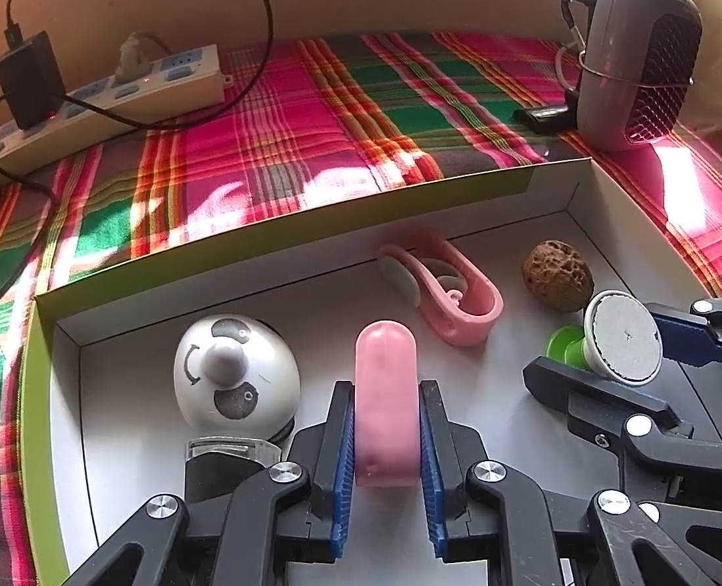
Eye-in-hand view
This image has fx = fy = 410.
- From this vantage point, how far off is pixel column 538, row 476 in centimeters? Tell me briefly.
- It's 11.5cm away.
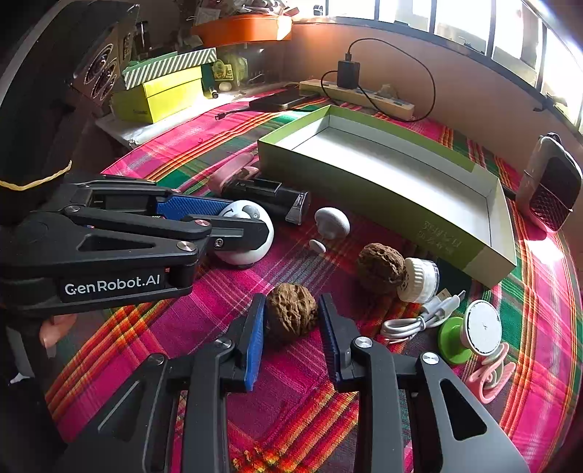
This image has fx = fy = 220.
- From this vantage point, how far off is pixel column 315, row 309 in centimeters? Tell me briefly.
- It's 11.0cm away.
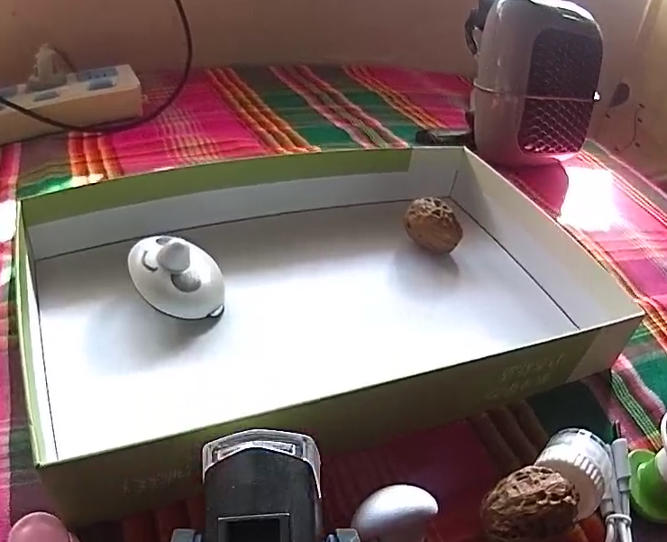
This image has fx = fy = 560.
- From this vantage point, how far off is pixel column 44, row 237 in centimeters? Tell me briefly.
- It's 23.3cm away.
